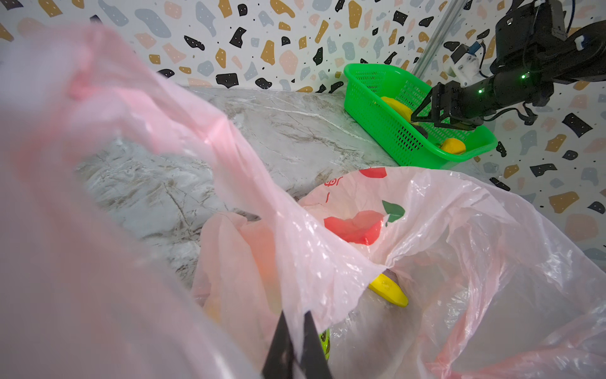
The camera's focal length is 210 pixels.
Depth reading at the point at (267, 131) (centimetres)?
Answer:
46.5
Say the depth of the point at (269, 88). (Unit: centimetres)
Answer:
61.6
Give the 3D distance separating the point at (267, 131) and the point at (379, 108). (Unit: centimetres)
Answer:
26.9
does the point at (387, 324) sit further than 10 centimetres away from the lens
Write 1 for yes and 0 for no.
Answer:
1
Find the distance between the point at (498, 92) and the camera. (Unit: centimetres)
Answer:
34.8
